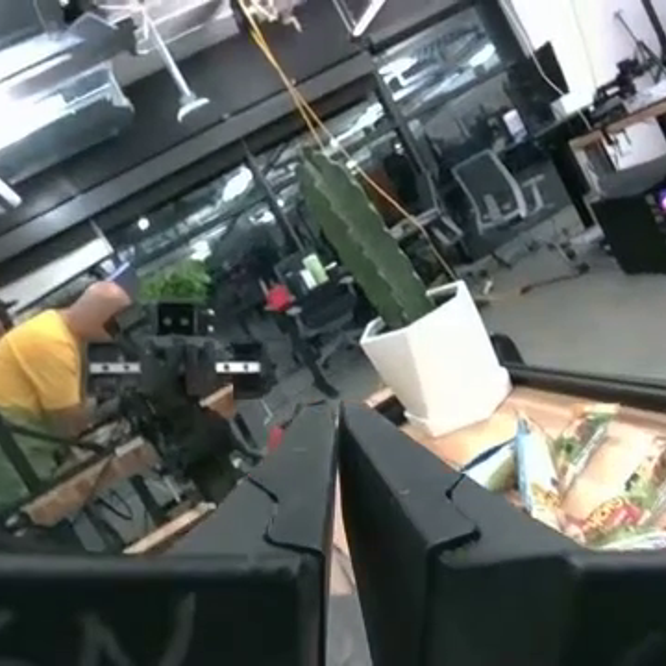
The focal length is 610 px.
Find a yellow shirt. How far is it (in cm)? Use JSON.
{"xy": [30, 372], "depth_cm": 196.7}
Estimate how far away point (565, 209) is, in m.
4.960
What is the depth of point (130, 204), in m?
4.784
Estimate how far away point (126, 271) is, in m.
4.837
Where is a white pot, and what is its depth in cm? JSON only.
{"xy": [433, 359], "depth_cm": 66.4}
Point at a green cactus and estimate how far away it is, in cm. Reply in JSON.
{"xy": [376, 261], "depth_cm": 68.6}
